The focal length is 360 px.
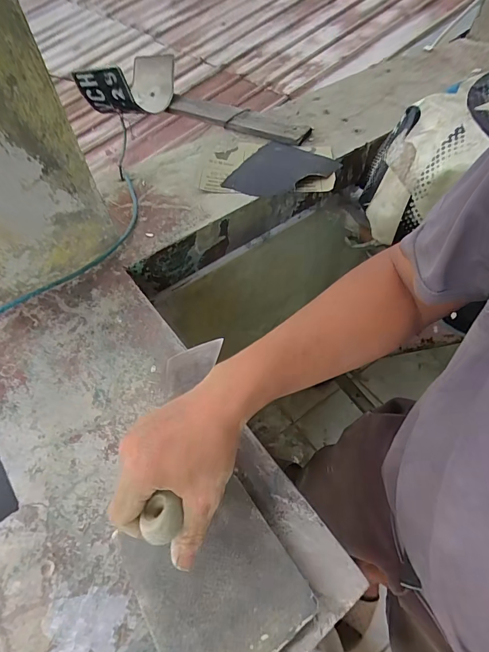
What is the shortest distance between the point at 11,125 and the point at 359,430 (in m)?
0.605

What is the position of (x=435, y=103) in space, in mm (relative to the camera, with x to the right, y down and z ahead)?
(287, -334, 547)

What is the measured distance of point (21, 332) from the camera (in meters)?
0.447

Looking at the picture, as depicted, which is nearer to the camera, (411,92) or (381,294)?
(381,294)

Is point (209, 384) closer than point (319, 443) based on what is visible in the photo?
Yes

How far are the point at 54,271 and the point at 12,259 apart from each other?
2.02 inches

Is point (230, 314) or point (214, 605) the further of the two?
point (230, 314)

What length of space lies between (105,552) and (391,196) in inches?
23.16

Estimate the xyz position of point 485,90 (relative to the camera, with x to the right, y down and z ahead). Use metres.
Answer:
(0.376, -0.368, 0.569)

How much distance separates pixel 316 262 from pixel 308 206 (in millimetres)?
223

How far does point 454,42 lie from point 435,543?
1207 millimetres

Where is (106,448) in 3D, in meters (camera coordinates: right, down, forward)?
(-0.136, 0.121, 0.358)

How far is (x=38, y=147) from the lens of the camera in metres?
0.387

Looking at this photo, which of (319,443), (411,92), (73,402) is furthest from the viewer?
(319,443)

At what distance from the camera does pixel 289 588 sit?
27.7cm

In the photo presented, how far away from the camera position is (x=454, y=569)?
10.75 inches

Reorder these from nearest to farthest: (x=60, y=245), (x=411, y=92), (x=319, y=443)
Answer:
(x=60, y=245), (x=411, y=92), (x=319, y=443)

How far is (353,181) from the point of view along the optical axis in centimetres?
69.9

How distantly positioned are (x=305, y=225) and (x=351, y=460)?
462 mm

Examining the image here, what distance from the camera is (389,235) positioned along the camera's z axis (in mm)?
602

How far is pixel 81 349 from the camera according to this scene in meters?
0.427

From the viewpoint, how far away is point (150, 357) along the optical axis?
414mm

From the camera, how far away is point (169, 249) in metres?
0.524
